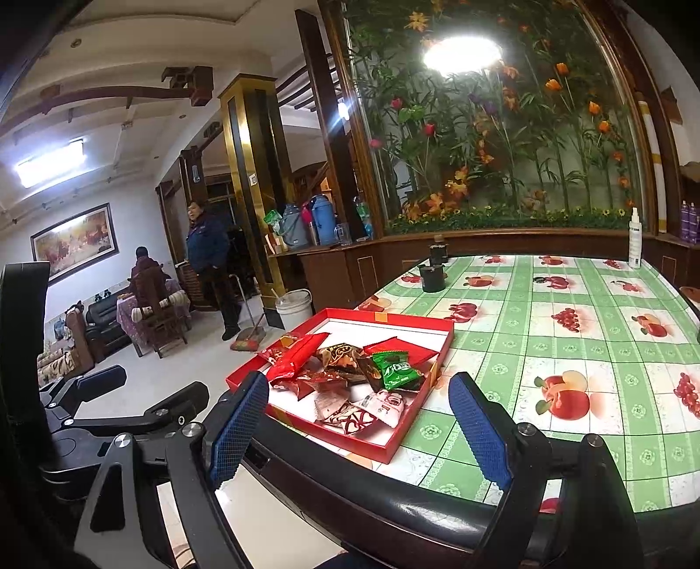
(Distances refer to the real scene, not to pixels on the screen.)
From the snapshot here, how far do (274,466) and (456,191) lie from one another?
1546 mm

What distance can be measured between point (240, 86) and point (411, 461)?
2.859 meters

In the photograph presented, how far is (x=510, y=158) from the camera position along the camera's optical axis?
45.54 inches

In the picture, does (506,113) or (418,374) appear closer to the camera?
(418,374)

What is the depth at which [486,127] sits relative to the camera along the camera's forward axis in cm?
113.8

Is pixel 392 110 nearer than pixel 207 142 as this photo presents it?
Yes

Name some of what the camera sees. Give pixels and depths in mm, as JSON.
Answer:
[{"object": "long red packet", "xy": [298, 357], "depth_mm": 349}, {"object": "brown packet", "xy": [344, 357], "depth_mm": 338}, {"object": "table", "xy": [569, 350], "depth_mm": 296}, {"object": "red tray", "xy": [349, 441], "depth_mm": 237}, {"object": "green packet", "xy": [396, 370], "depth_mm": 292}]

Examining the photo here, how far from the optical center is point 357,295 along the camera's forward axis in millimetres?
1838

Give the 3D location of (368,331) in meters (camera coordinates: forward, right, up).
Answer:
(0.485, 0.020, -0.053)

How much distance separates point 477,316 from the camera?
1.534 feet

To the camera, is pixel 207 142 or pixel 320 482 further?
pixel 207 142

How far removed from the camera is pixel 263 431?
28.6 centimetres

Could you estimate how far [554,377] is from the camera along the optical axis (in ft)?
0.865

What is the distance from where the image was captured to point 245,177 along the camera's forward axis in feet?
6.963

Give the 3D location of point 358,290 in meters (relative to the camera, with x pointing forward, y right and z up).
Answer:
(1.830, 0.007, 0.073)

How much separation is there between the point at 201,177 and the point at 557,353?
14.041 feet

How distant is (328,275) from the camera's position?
1896 mm

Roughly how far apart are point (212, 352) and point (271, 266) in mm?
1034
